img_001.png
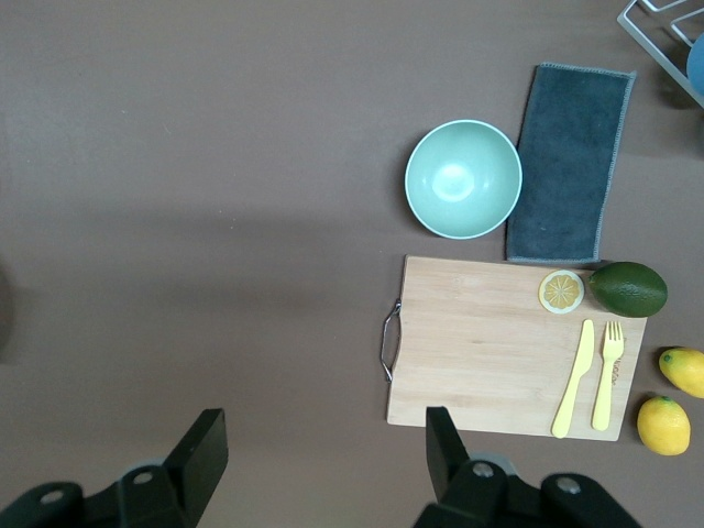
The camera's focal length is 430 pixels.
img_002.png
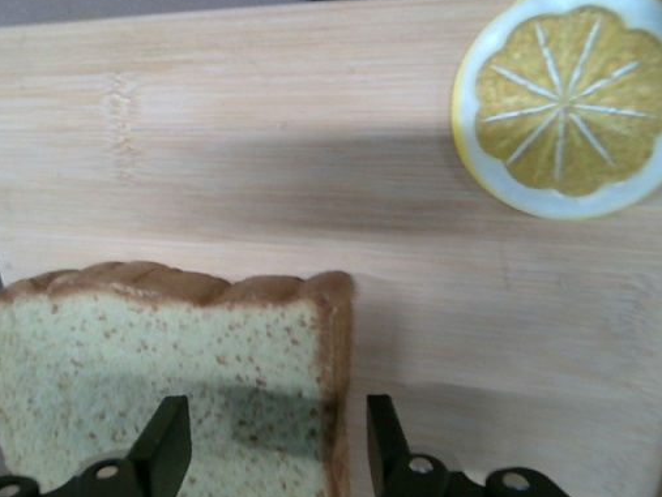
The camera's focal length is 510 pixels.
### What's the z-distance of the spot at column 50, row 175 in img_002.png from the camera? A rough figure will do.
Around 0.18 meters

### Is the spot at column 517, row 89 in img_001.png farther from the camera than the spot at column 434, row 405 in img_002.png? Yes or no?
Yes

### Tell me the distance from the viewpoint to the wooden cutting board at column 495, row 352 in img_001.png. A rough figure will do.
Around 0.57 meters

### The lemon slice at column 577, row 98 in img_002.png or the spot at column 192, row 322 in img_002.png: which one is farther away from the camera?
The spot at column 192, row 322 in img_002.png

